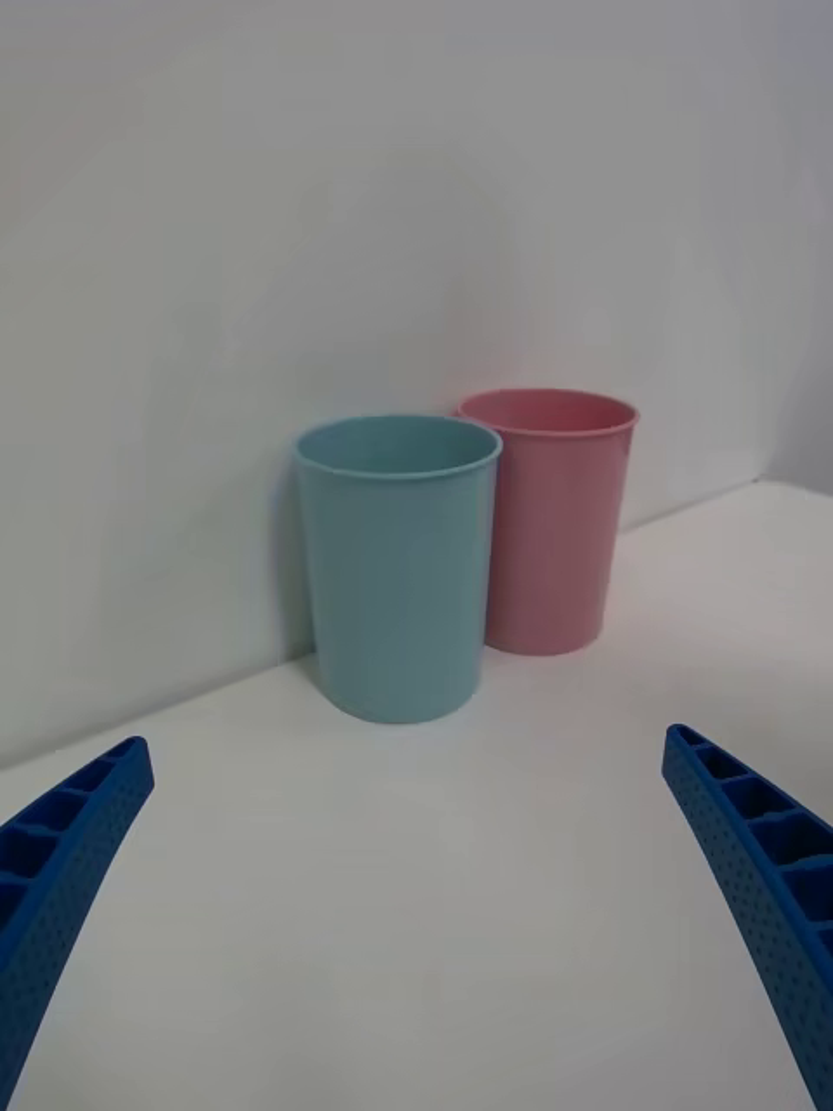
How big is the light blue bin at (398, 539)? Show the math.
Real span ~ 26.7 cm
Edge pixels: (398, 415), (398, 721)
Span in the image = 721 - 415 = 306 px
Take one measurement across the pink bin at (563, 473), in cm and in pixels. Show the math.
Real span ~ 26.7 cm
Edge pixels: (548, 389), (548, 653)
Span in the image = 653 - 389 = 264 px
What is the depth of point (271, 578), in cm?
62.4
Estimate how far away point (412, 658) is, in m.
0.549
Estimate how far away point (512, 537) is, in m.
0.614
